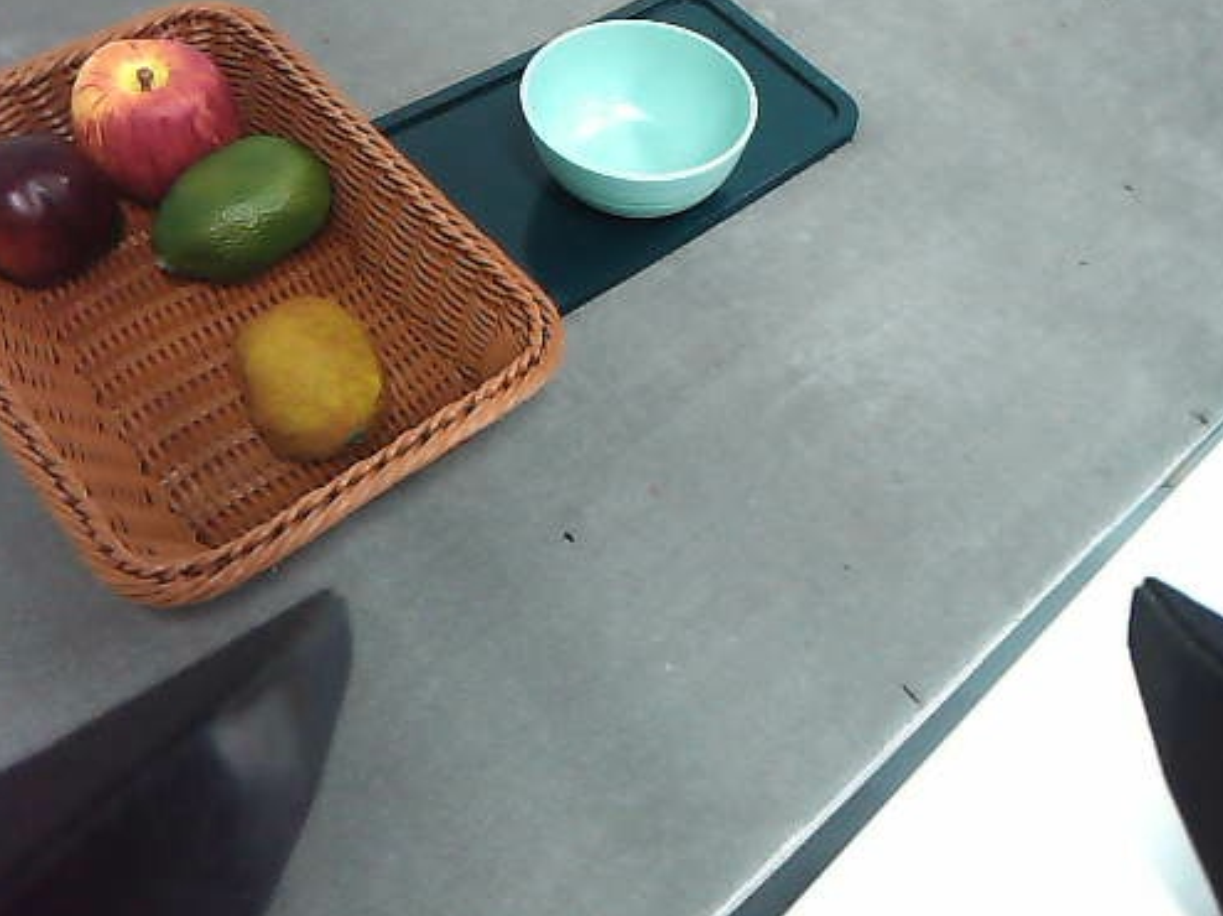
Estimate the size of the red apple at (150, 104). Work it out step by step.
Real span ~ 7.0 cm
Endpoints: (87, 155), (211, 57)
Span in the image = sqrt((211 - 87)**2 + (155 - 57)**2) = 158 px
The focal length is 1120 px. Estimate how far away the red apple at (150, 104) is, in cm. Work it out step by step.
Distance from the camera = focal length * real span / span in the image = 1120 * 7.0 / 158 = 49.6 cm
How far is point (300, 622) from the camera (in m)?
0.112
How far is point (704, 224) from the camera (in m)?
0.605
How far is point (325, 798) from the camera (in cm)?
41.4
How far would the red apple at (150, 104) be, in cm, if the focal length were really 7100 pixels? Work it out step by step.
Distance from the camera = focal length * real span / span in the image = 7100 * 7.0 / 158 = 314.6 cm
